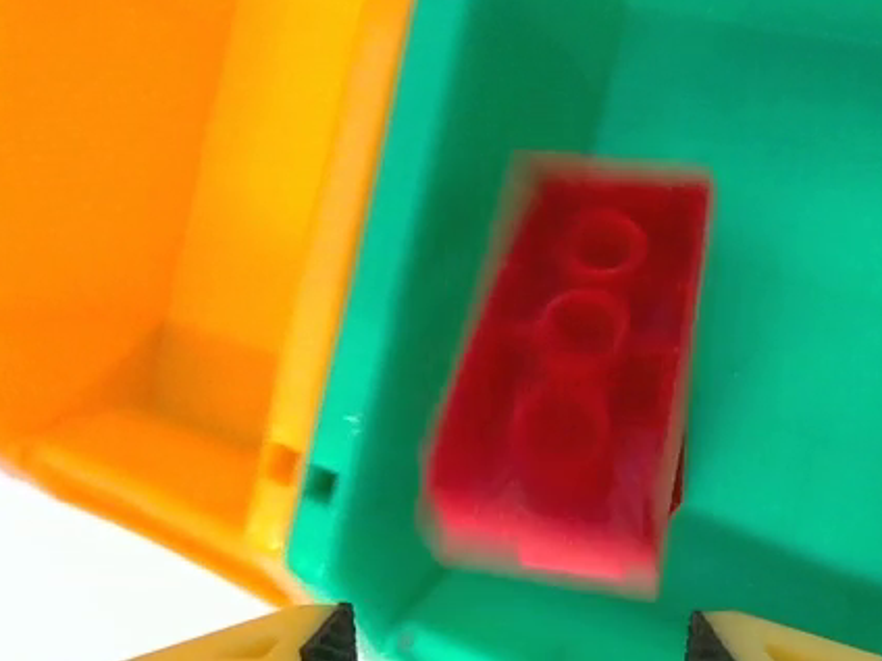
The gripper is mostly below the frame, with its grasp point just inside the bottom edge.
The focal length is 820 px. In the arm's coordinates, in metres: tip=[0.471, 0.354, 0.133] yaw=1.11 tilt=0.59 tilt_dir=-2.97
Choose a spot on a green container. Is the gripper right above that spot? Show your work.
Green container: pixel (824, 123)
Where the gripper would land: (620, 553)
Gap right in the picture: about 0.031 m
Gap up in the picture: about 0.084 m
Picture right, in the arm's axes = (cos(yaw), sin(yaw)) = (cos(1.11), sin(1.11)) = (0.445, 0.896)
Picture up, in the arm's axes = (-sin(yaw), cos(yaw)) = (-0.896, 0.445)
Move = gap right * picture right + gap up * picture up = 0.031 * (0.445, 0.896) + 0.084 * (-0.896, 0.445) = (-0.061, 0.065) m
New position = tip + move = (0.471, 0.354) + (-0.061, 0.065) = (0.410, 0.419) m
Distance to move = sqrt((-0.061)^2 + 0.065^2) = 0.089 m
Lined up (within 0.02 m)? 0.089 >= 0.02, so no
